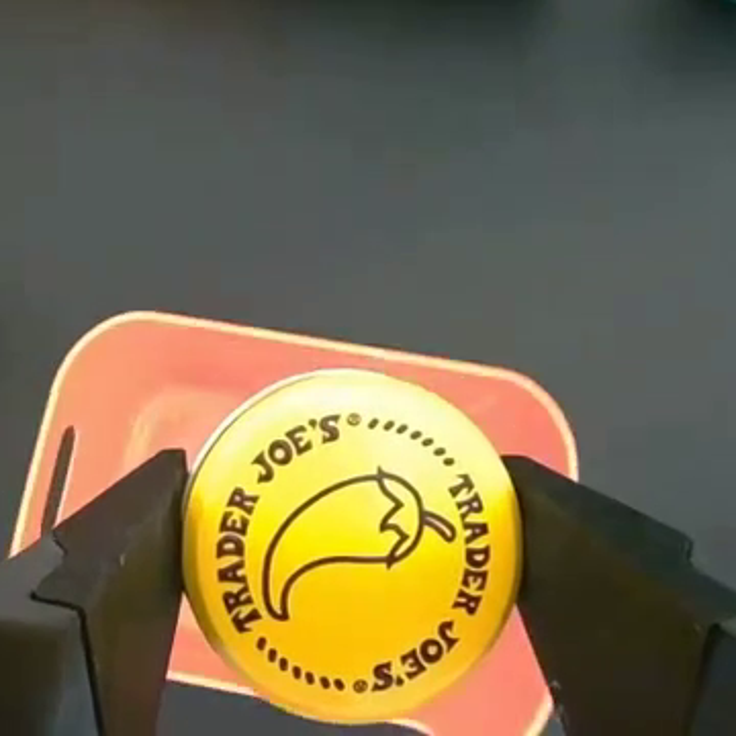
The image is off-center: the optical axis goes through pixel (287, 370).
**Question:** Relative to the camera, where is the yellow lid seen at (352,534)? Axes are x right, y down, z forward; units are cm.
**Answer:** (0.9, 2.2, 9.0)

